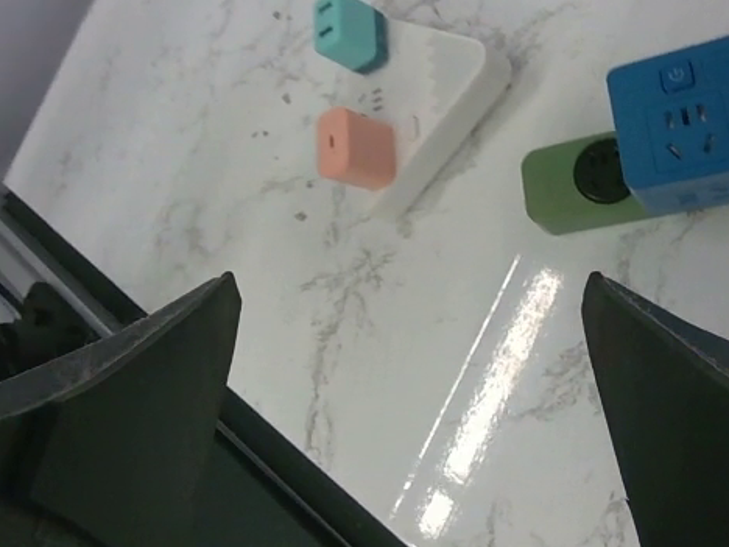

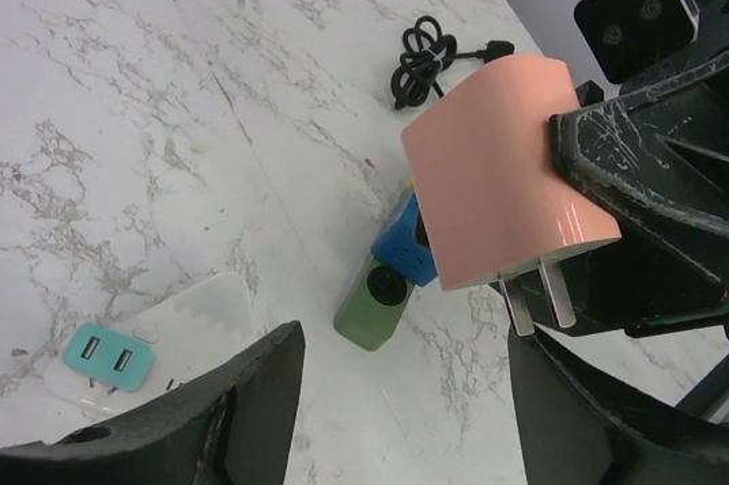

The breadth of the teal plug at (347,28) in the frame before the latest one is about five centimetres.
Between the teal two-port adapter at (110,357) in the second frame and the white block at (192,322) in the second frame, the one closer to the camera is the teal two-port adapter.
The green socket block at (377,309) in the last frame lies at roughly forty-four centimetres from the camera.
